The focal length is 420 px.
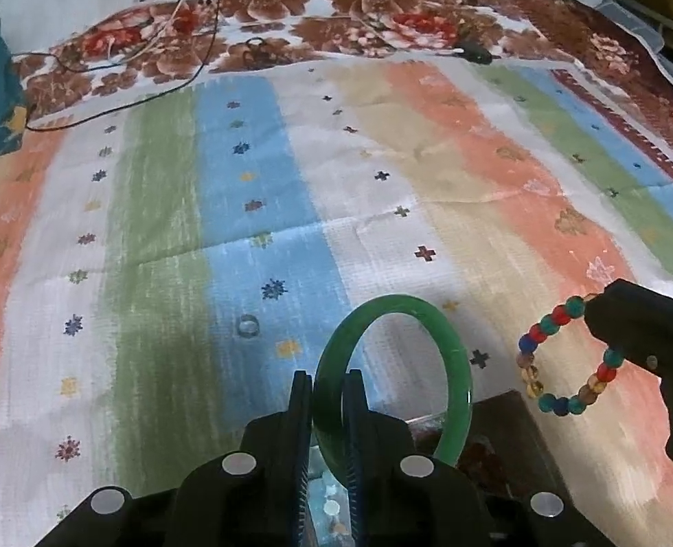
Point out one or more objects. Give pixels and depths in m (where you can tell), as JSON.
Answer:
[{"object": "small ring", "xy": [248, 324]}, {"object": "shallow tray", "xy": [517, 427], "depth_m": 0.227}, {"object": "green bangle", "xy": [446, 345]}]

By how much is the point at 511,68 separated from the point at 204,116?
599mm

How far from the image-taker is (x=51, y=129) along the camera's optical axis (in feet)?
1.821

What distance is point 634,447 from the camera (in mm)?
254

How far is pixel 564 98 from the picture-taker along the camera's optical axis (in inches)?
26.45

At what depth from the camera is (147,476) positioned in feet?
0.795

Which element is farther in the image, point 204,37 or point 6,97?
point 204,37

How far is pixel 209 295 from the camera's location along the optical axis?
0.354 meters

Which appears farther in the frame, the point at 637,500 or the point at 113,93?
the point at 113,93

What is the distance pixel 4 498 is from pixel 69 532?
11.30 inches

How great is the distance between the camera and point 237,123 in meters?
0.540

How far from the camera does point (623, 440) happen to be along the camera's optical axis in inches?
10.23

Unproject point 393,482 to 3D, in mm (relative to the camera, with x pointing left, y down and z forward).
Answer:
(-11, 40, 74)

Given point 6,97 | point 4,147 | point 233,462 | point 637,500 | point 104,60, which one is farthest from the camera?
point 104,60

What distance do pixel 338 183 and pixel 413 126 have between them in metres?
0.172

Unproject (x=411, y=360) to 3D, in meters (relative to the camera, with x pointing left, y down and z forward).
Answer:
(-0.058, 0.067, 0.318)

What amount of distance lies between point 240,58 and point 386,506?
2.577ft

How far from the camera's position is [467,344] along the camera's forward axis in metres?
0.325
